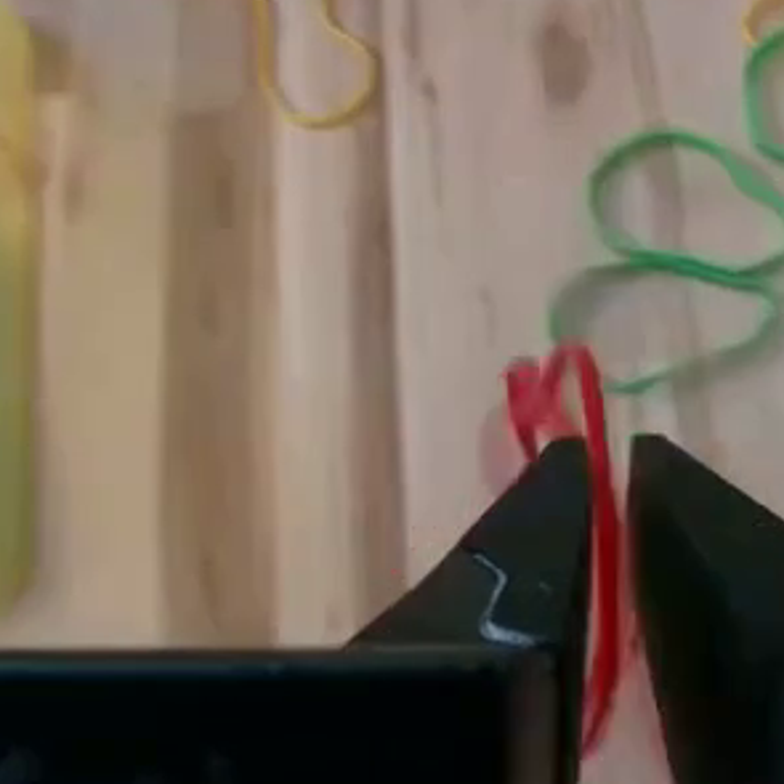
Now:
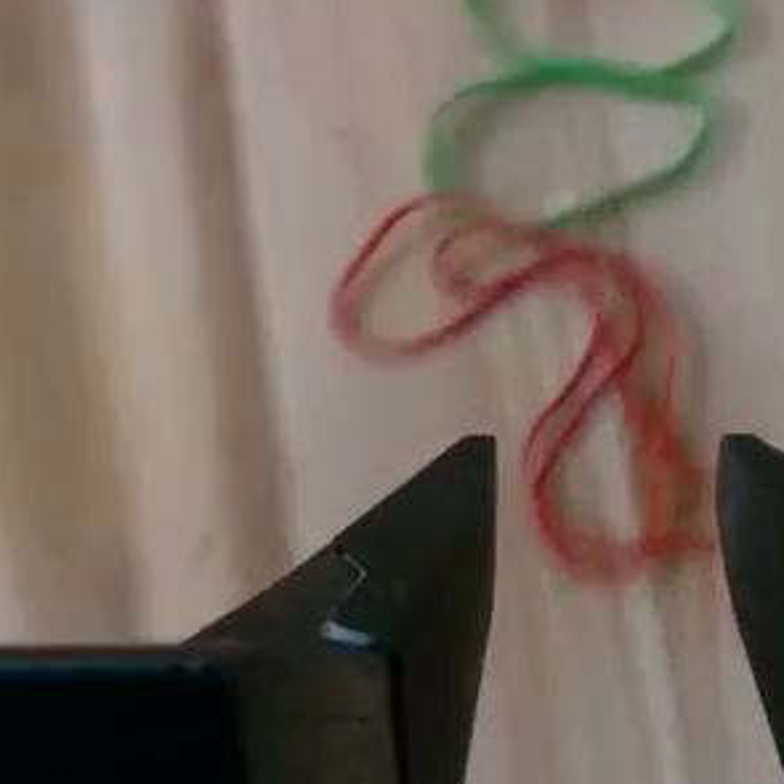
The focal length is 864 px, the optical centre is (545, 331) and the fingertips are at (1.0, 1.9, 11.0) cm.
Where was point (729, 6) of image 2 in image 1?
out of view
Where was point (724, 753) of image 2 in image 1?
out of view
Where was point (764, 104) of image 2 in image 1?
out of view
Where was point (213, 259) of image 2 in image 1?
[369, 385]
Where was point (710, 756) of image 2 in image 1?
out of view
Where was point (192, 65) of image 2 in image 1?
[364, 229]
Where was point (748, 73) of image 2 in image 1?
out of view
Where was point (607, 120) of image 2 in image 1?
[694, 304]
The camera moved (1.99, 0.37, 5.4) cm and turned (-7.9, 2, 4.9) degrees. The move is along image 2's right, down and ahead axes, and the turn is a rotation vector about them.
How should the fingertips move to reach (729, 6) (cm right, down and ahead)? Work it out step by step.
In image 1: out of view, so can't triangulate
Estimated depth ≈ 21.7 cm
Right of the camera = (x - centre x) × depth / focal length = (729 - 545) × 21.7 / 864 = 4.6 cm
Down from the camera = (y - centre y) × depth / focal length = (6 - 331) × 21.7 / 864 = -8.2 cm
From the fingertips = (right, down, depth) - fingertips = (4.6, -8.2, 21.7) - (1.0, 1.9, 11.0) = (3.6, -10.1, 10.7) cm
Between the fingers? no
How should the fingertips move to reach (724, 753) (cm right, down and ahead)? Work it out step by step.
In image 1: out of view, so can't triangulate
Estimated depth ≈ 20.5 cm
Right of the camera = (x - centre x) × depth / focal length = (724 - 545) × 20.5 / 864 = 4.2 cm
Down from the camera = (y - centre y) × depth / focal length = (753 - 331) × 20.5 / 864 = 10.0 cm
From the fingertips = (right, down, depth) - fingertips = (4.2, 10.0, 20.5) - (1.0, 1.9, 11.0) = (3.2, 8.1, 9.5) cm
Between the fingers? no
